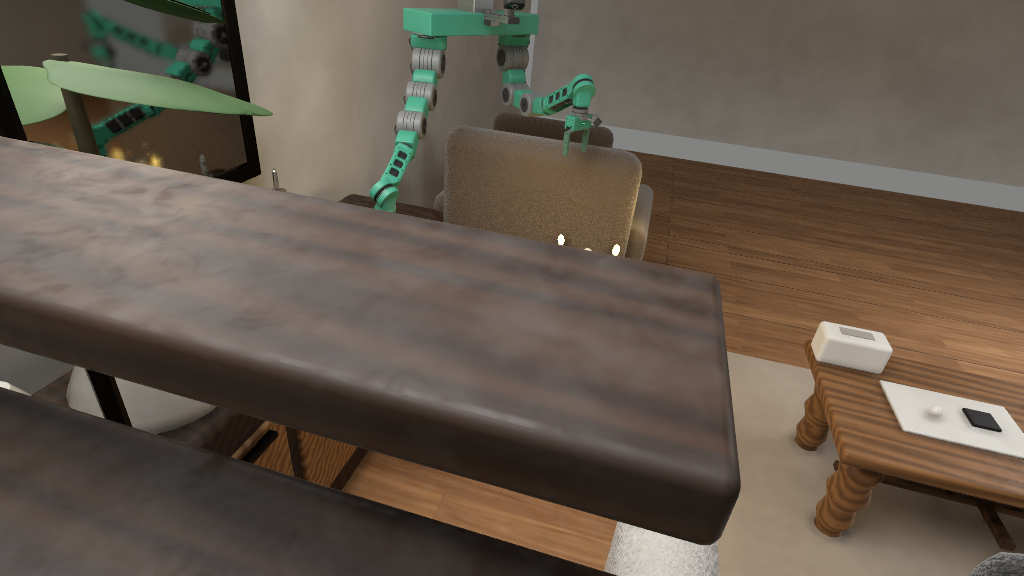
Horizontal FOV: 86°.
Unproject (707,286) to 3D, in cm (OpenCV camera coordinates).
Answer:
(14.5, -0.1, 40.7)

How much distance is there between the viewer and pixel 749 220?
187.24 inches

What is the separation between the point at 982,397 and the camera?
206.5 cm

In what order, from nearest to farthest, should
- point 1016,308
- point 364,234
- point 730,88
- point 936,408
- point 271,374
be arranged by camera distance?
point 271,374 < point 364,234 < point 936,408 < point 1016,308 < point 730,88

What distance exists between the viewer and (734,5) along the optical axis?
247.89 inches

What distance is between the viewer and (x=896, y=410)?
6.364ft

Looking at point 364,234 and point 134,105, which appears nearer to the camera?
point 364,234

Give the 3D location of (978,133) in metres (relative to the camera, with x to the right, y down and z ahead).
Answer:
(5.305, -1.757, 6.245)

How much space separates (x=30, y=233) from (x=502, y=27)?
7.164 ft

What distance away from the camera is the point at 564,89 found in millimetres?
2169

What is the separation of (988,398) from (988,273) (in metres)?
2.889

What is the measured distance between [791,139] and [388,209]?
647.0cm

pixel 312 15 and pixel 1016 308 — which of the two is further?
pixel 1016 308

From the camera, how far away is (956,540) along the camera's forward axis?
2051 millimetres

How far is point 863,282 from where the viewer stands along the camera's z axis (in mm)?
3899

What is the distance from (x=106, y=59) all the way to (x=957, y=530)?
3231 millimetres

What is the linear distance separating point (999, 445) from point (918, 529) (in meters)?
0.472

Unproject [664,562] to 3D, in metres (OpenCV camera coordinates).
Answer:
(0.298, 0.536, 1.073)

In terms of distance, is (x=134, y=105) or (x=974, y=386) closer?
(x=134, y=105)

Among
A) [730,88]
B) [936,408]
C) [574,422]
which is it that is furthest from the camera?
[730,88]

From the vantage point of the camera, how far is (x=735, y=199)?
5195mm

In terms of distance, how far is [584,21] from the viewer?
6.792 metres

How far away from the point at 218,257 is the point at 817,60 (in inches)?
294.66
